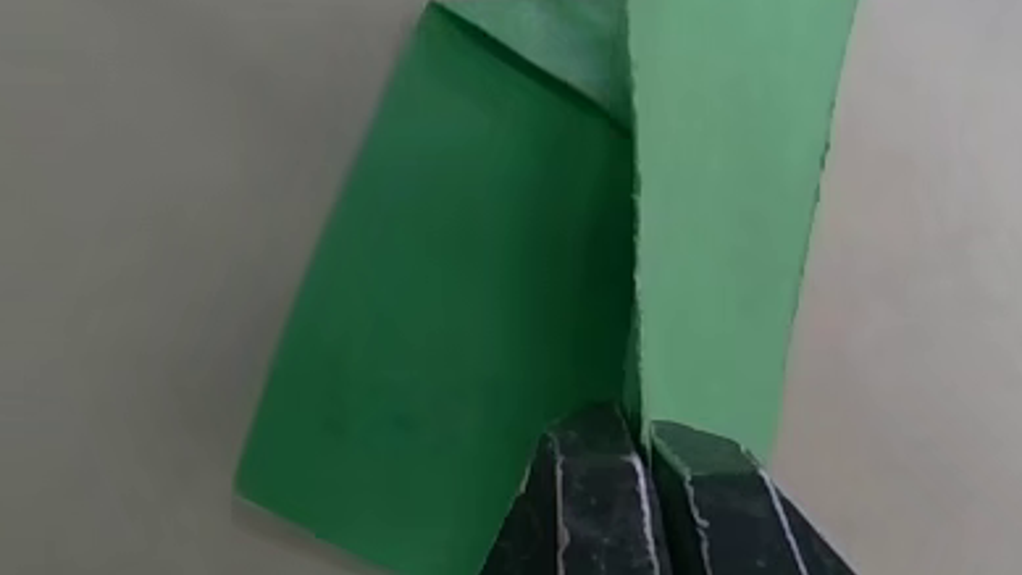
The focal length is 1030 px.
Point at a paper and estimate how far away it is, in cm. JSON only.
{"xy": [458, 316], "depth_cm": 13.0}
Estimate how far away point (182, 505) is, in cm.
10.7
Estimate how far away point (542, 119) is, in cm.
14.4
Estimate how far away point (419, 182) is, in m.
0.13
